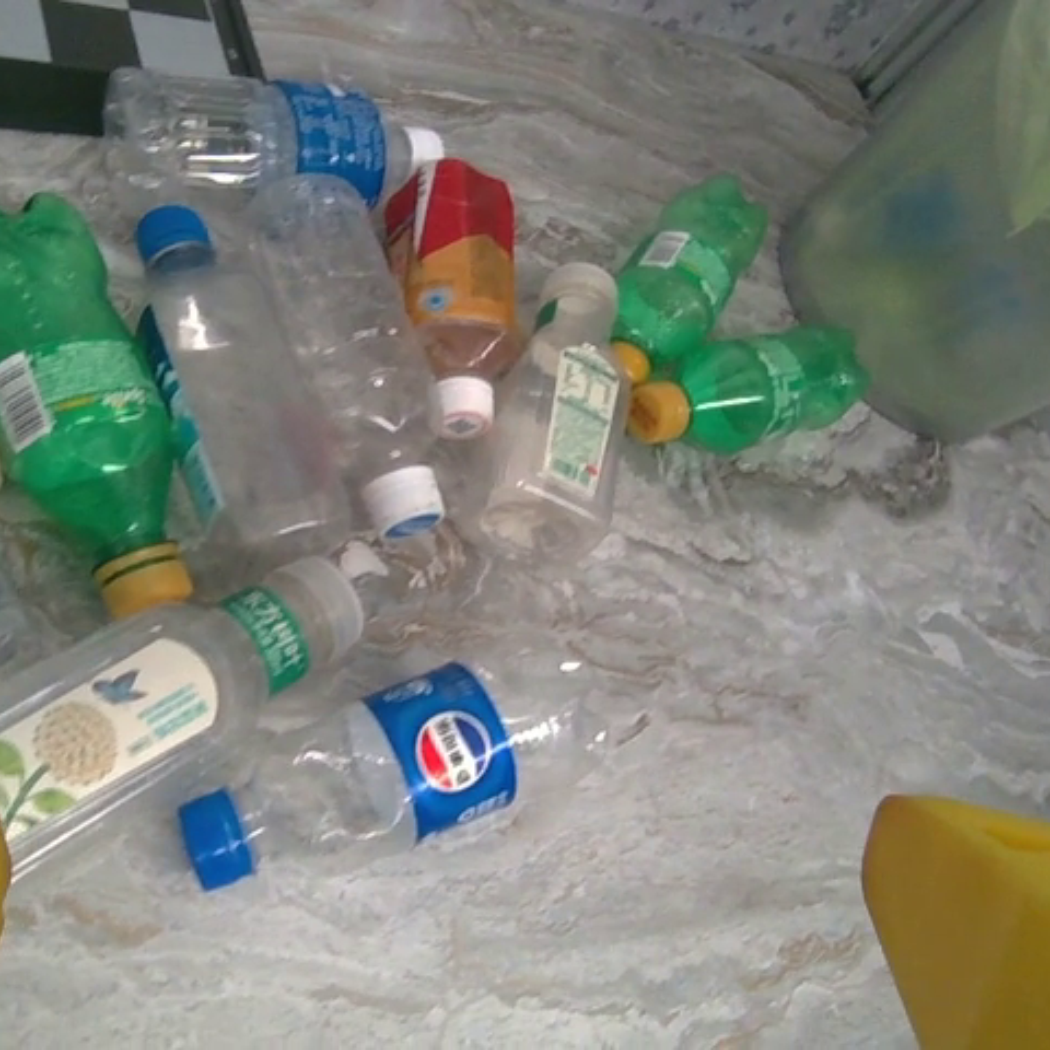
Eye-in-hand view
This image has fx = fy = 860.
Judging by the photo, is the green bottle at x=71, y=403 more to the left or more to the right than the blue-capped bottle at x=464, y=742?
Answer: Left.
The green bottle at x=71, y=403 is the goal: which vertical direction on screen gets the blue-capped bottle at x=464, y=742 there?
Answer: Up.
With an aperture of 2 centimetres, is the gripper wide enough for the blue-capped bottle at x=464, y=742?
Answer: Nope.
